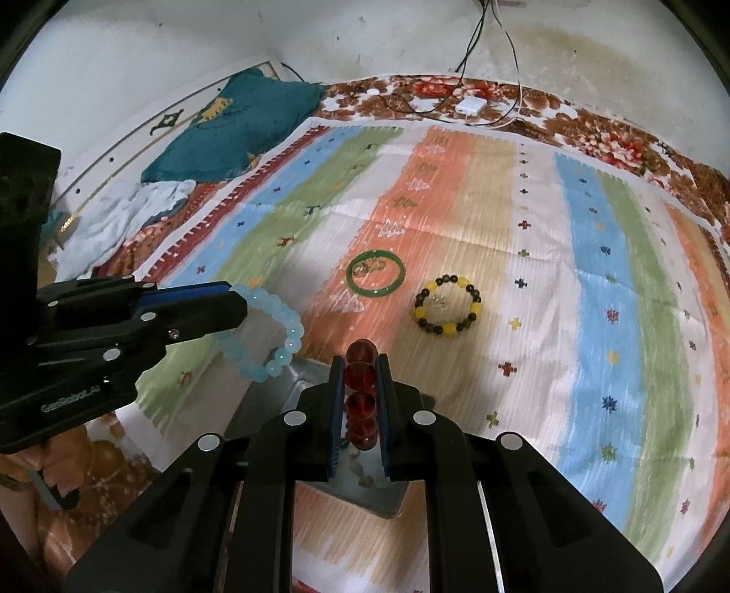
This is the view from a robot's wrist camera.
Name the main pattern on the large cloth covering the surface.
Multicoloured stripes with small motifs

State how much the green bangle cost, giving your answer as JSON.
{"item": "green bangle", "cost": null, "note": "can't tell from the photo"}

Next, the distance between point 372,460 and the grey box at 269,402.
104 mm

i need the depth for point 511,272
316 mm

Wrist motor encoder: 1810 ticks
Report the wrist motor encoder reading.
The wrist motor encoder reads 1810 ticks.

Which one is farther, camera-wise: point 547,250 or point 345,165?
point 345,165

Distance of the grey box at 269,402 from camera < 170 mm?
nope

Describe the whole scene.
A black gripper holds a string of dark red beads over a grey tray, on a surface covered with a colourful striped cloth. A green bangle and a black and yellow beaded bracelet lie on the cloth, while a light blue beaded bracelet hangs from another black gripper on the left. A teal cushion and a pale wall are in the background.

